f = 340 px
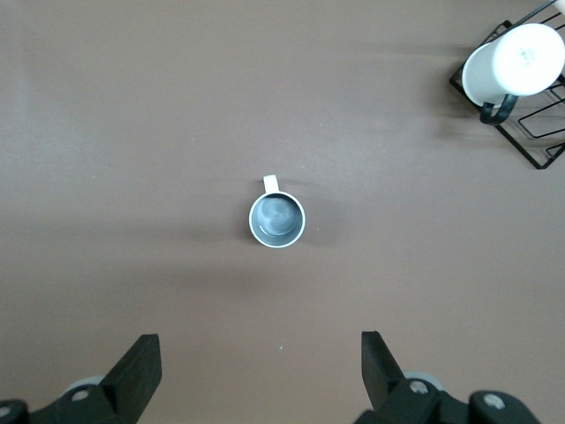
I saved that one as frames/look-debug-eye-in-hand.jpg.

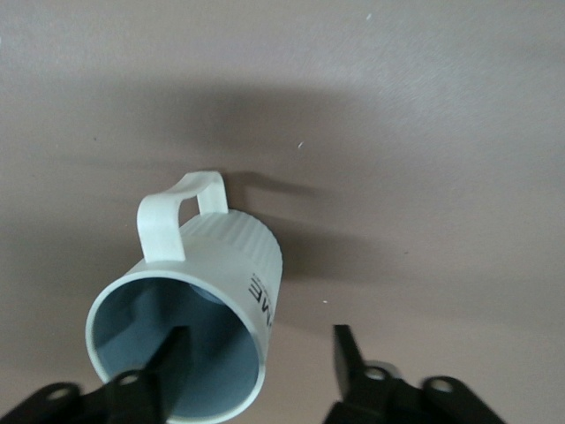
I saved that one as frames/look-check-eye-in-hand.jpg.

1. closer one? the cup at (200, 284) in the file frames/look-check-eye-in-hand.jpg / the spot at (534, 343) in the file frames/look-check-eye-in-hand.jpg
cup at (200, 284) in the file frames/look-check-eye-in-hand.jpg
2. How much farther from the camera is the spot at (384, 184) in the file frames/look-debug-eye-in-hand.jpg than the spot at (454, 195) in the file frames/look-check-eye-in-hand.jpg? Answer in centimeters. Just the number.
39.0
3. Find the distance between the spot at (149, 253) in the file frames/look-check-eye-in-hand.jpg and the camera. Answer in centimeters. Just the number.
14.3
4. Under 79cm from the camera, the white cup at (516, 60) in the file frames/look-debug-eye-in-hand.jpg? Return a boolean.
true
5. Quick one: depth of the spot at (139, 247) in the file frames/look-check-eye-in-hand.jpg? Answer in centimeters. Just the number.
23.3
